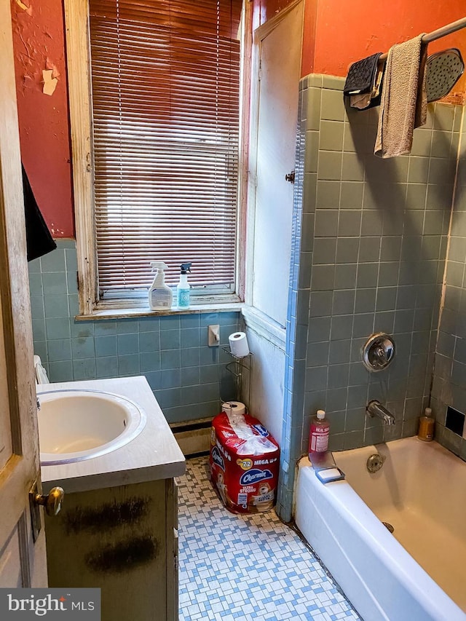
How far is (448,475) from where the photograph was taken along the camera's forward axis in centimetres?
203

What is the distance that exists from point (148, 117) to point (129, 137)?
13 centimetres

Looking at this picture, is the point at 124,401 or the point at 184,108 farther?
the point at 184,108

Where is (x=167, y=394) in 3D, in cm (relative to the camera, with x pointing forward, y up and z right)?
(242, -44, -35)

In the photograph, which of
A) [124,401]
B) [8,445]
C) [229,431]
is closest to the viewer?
[8,445]

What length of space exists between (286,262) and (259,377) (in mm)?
616

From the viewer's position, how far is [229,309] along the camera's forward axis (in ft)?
8.05

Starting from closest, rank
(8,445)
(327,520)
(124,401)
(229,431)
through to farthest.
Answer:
(8,445) → (124,401) → (327,520) → (229,431)

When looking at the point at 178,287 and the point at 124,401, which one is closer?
the point at 124,401

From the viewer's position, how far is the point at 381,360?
2045mm

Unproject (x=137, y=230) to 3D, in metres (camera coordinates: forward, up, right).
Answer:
(2.29, 0.40, -0.47)

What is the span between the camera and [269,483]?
6.88 ft

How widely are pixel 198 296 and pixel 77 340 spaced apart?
2.18ft

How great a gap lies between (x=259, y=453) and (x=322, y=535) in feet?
1.34

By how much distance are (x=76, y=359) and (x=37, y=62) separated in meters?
1.30

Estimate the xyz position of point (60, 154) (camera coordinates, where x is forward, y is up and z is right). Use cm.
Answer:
(204, 69, -76)

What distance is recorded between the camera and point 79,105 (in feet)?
6.68

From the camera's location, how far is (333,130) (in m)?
1.76

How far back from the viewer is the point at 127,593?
1230mm

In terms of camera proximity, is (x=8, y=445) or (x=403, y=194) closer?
(x=8, y=445)

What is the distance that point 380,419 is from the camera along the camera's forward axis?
2.13 meters

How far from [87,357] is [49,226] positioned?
0.63m

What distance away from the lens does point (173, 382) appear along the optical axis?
2.42 m
